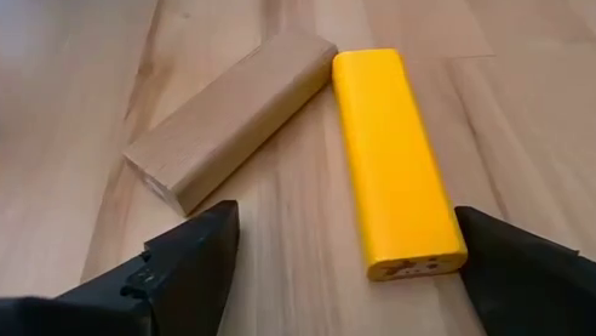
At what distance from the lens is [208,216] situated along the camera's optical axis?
3.86 inches

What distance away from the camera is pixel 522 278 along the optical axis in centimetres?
7.7

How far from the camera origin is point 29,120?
0.139m

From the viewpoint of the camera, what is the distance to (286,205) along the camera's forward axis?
11.6 centimetres

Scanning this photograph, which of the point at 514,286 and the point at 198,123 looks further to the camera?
the point at 198,123

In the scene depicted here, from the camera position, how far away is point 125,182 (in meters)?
0.123

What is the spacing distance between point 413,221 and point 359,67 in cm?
5.5

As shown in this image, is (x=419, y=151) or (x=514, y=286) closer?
(x=514, y=286)

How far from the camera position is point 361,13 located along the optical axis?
16.6 centimetres

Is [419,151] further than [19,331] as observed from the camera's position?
Yes

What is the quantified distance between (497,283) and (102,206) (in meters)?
0.108

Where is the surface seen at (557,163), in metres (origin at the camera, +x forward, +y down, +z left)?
(0.119, -0.002, -0.082)

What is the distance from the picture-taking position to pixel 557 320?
0.068m

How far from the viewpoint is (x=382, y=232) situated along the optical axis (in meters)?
0.093

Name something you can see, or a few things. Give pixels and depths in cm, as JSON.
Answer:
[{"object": "yellow block", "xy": [394, 159], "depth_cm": 10.3}, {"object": "tan block", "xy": [230, 120], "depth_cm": 11.6}]

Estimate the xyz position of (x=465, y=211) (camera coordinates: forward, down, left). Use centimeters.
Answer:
(10.2, 1.2, -4.5)

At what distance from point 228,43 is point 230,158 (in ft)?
0.217
